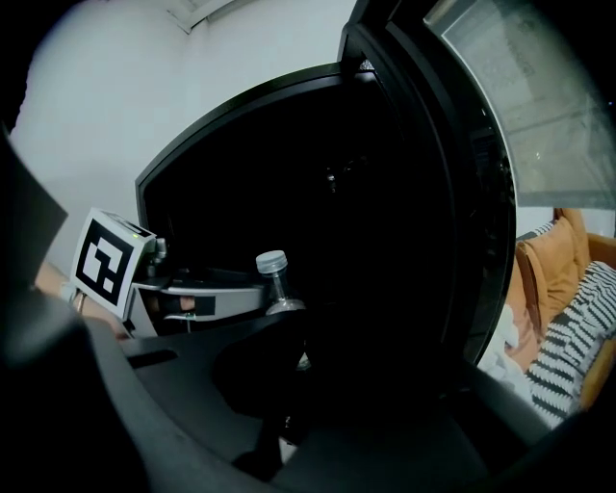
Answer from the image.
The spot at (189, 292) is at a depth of 9.1 cm.
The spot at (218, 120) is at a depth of 11.4 cm.
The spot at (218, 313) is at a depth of 10.6 cm.
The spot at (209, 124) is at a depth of 11.6 cm.
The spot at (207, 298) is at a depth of 9.9 cm.
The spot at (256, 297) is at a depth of 13.3 cm.
